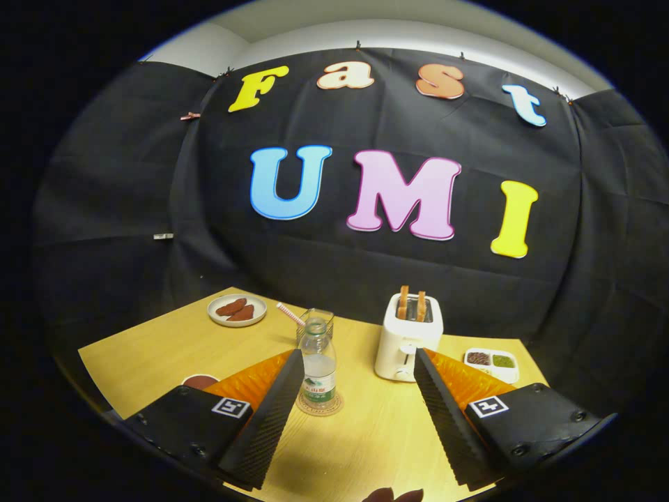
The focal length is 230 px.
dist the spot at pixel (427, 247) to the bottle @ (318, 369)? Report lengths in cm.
52.4 cm

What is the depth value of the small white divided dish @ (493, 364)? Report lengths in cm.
39.7 cm

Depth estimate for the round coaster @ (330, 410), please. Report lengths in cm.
30.2 cm

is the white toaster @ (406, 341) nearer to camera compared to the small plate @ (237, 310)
yes

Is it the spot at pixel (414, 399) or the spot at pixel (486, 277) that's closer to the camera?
the spot at pixel (414, 399)

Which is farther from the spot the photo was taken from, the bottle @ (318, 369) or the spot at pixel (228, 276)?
the spot at pixel (228, 276)

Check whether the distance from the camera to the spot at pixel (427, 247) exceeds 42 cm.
yes

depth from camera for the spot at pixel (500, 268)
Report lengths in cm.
59.0 cm

